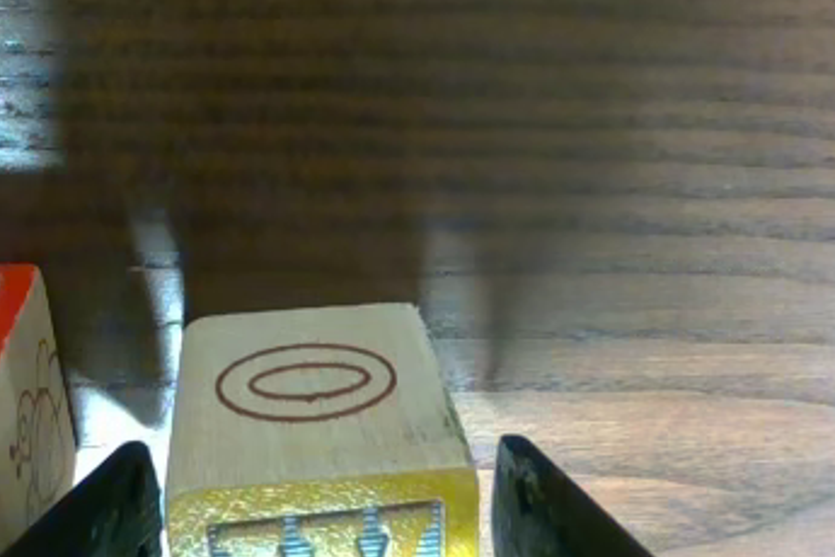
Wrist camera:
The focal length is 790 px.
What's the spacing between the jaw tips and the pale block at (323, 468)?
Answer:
roughly 23 millimeters
